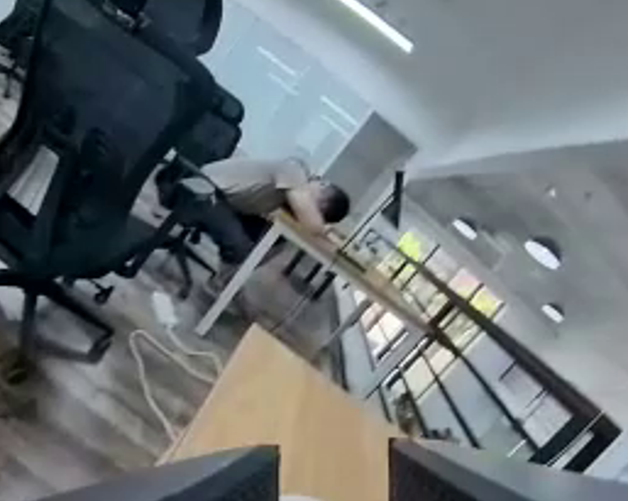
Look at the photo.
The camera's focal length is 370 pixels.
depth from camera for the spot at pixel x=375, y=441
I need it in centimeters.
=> 45.9
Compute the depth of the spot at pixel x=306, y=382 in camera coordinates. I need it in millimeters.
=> 476
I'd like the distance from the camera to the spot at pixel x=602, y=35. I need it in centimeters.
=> 256.1
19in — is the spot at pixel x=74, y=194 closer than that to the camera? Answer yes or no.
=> No.
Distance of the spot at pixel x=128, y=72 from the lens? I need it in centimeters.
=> 73.2
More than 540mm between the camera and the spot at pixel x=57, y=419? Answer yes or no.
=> Yes.
